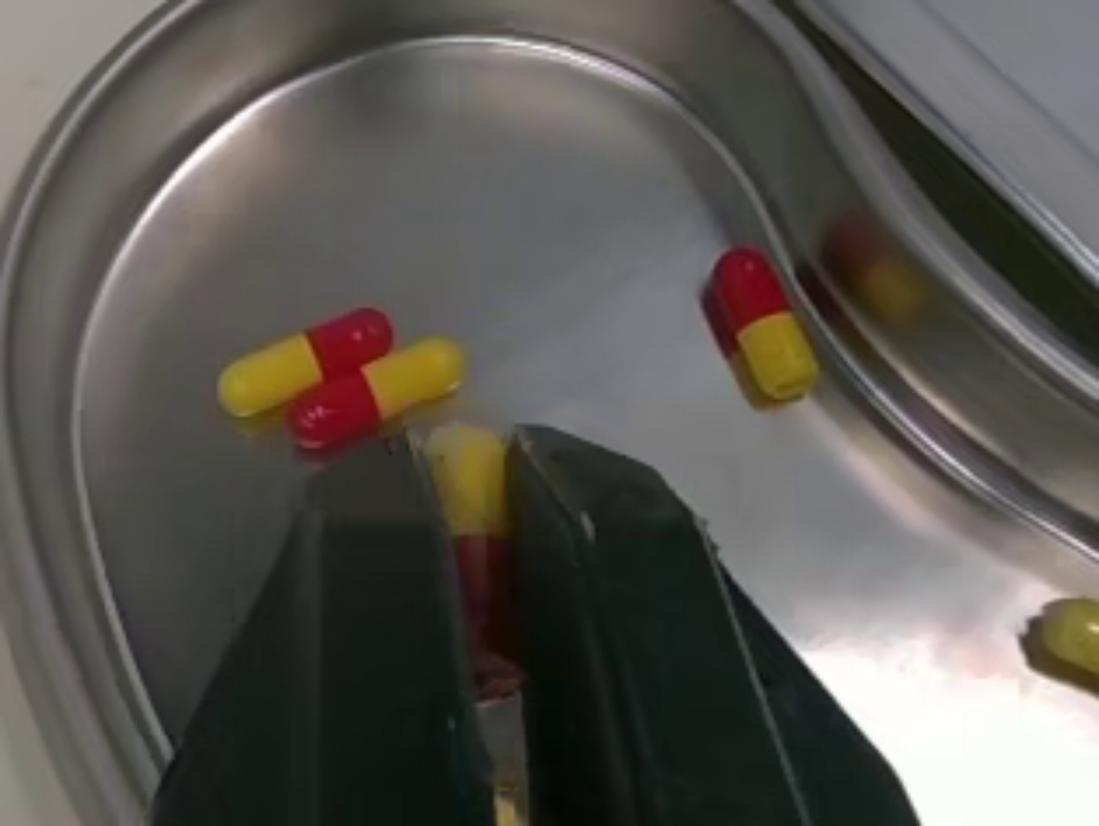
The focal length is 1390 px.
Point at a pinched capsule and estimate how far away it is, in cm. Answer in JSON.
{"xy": [295, 362], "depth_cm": 16.9}
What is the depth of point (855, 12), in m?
0.168
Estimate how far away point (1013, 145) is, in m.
0.158
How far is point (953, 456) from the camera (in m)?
0.158
